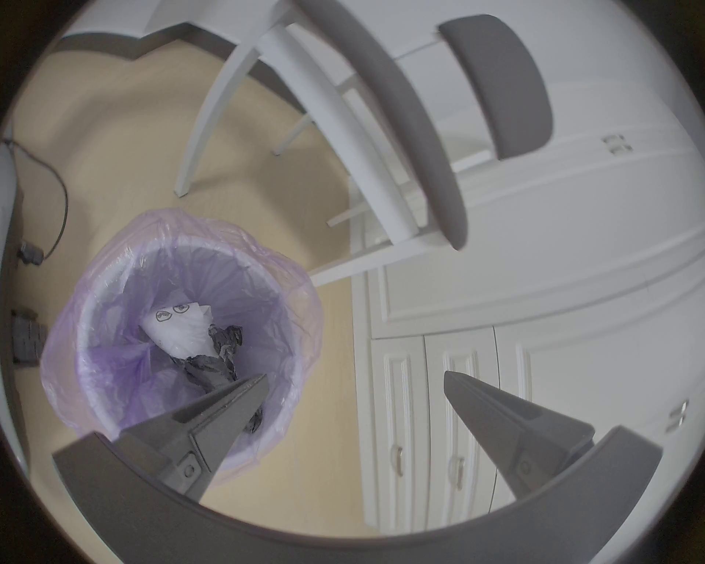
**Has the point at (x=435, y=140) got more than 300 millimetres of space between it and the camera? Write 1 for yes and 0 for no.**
0

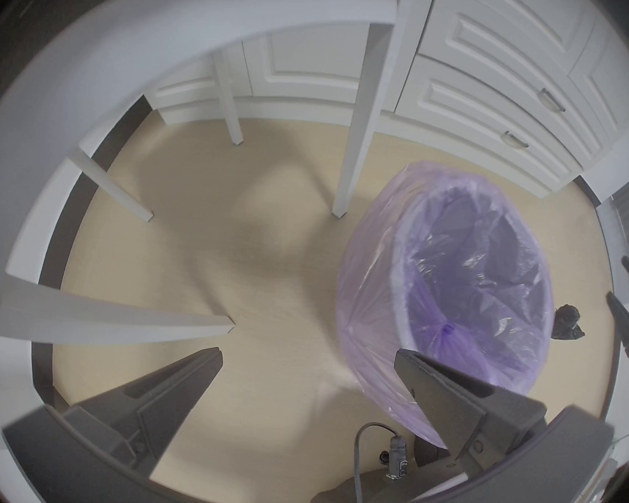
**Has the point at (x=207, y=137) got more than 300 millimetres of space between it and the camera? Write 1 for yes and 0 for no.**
1

